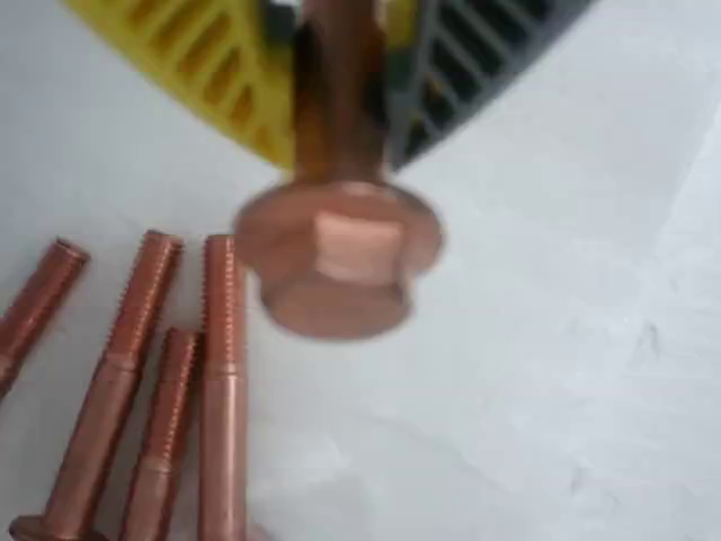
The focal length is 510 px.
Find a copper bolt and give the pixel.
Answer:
(339,254)

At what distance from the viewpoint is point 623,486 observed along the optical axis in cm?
21.1

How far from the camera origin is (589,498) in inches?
8.27
